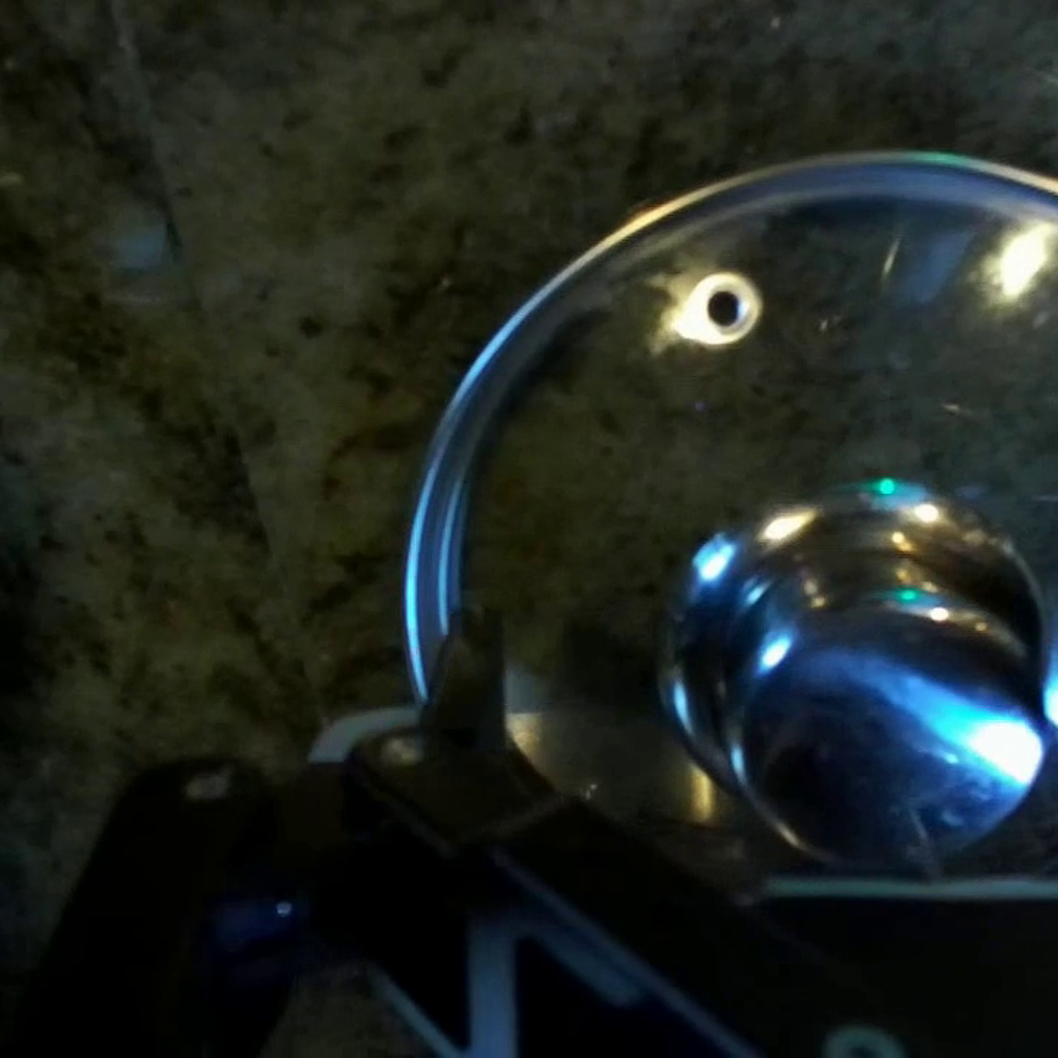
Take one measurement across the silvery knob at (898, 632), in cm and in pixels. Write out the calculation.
True size ≈ 5.4 cm
Edge pixels: (751, 803), (987, 529)
Size in the image = √((987 - 751)² + (803 - 529)²) = 362 px
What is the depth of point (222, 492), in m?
0.19
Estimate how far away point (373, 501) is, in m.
0.19
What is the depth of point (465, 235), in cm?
17.6
